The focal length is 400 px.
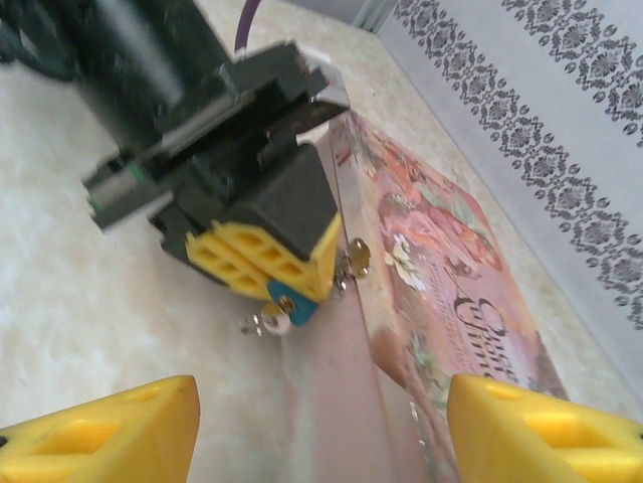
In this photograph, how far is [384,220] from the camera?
8.76 inches

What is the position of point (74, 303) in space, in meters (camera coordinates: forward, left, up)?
(0.222, 0.140, -0.033)

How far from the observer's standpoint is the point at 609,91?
20.18 inches

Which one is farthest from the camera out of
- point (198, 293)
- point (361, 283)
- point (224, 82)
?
point (198, 293)

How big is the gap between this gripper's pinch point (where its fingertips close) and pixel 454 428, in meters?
0.03

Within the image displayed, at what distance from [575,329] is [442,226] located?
0.35 meters

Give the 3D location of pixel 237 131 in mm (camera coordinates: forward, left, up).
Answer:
(146, 31, 42)

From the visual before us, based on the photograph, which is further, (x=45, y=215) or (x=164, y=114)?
(x=45, y=215)

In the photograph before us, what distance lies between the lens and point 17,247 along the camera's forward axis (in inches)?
8.77

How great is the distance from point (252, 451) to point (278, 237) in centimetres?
14.6

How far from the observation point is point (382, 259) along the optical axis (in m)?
0.20

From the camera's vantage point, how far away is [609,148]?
20.39 inches

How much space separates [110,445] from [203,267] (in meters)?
0.11

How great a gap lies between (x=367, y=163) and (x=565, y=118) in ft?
1.52

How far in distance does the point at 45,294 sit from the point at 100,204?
97mm

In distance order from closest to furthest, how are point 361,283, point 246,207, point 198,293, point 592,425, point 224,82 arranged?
point 592,425 < point 224,82 < point 246,207 < point 361,283 < point 198,293

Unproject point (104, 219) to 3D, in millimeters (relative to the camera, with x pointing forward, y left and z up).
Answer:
(161, 89, 11)

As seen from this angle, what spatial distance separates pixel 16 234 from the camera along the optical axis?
22.6cm

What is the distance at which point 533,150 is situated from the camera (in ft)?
1.94

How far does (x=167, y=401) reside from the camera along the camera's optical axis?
7.6cm

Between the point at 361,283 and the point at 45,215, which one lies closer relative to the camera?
the point at 361,283

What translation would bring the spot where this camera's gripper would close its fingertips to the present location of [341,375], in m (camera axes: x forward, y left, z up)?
(0.093, -0.009, -0.026)

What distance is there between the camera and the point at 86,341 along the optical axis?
21.4cm

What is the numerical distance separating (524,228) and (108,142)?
0.57 meters

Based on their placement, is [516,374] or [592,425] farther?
[516,374]

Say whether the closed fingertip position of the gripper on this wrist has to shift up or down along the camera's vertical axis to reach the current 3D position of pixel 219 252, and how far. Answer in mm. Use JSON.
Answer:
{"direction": "up", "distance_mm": 33}

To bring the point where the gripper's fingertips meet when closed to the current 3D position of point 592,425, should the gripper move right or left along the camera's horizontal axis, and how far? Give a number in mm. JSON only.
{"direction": "right", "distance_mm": 46}
